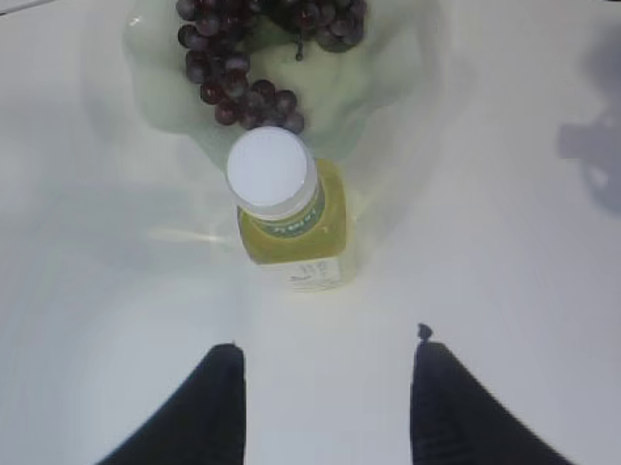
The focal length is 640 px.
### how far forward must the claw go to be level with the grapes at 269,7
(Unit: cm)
Close to 39.6 centimeters.

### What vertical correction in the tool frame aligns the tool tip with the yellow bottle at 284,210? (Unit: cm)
Go 2.8 centimeters down.

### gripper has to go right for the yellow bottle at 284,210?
Nope.

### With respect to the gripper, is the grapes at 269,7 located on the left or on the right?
Hmm, left.

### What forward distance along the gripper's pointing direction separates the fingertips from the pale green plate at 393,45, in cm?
39.1 centimeters forward.

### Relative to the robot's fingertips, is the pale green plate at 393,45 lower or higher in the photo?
The pale green plate at 393,45 is higher in the photo.

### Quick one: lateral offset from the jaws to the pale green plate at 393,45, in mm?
Should be 53 millimeters to the right.

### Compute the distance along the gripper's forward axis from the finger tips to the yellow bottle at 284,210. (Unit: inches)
Roughly 6.9 inches ahead of the tips.

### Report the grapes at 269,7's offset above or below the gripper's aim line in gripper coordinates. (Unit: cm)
You'd move 4.9 centimeters up.

